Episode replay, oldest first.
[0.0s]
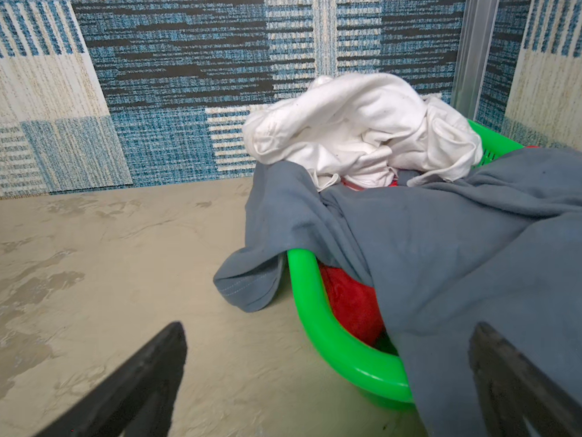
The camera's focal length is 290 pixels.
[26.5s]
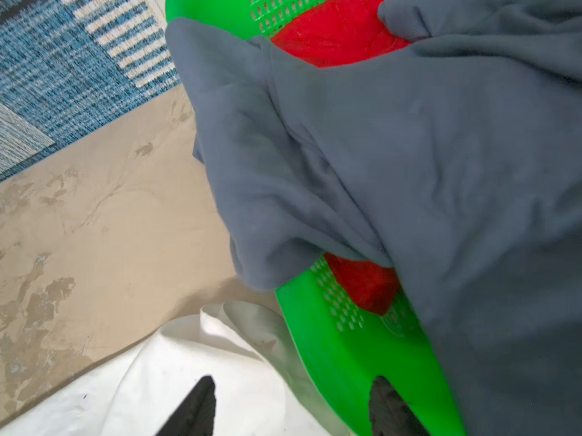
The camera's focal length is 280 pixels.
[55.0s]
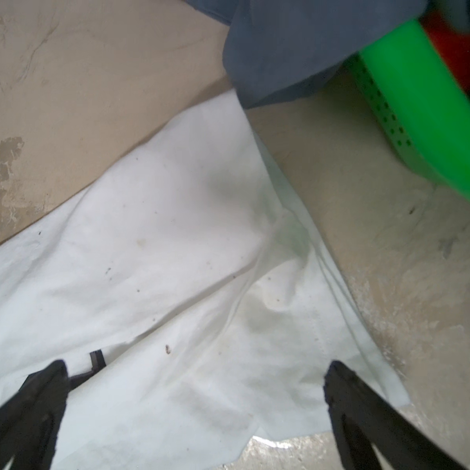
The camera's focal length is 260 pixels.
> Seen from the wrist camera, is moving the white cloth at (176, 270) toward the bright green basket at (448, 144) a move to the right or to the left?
right
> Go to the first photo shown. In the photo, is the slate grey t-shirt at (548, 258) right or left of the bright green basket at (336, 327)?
right
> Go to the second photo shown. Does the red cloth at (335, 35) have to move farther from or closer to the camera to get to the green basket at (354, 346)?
closer
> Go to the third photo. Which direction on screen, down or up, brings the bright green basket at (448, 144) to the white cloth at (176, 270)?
down
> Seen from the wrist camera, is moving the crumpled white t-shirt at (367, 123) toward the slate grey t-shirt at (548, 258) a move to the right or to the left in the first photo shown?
right
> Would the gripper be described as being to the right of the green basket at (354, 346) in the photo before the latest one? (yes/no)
no
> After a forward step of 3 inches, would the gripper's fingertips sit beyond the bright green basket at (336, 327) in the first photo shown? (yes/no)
yes
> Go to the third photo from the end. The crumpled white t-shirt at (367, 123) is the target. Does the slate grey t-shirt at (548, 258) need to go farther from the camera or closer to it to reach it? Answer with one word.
farther
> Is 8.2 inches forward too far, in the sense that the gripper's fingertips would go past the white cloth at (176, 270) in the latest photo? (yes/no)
yes
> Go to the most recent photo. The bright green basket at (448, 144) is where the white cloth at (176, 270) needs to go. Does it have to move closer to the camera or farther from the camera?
closer
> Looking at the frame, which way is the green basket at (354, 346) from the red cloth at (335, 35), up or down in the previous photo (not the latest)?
down
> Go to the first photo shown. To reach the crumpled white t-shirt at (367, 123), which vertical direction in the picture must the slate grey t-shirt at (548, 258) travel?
up
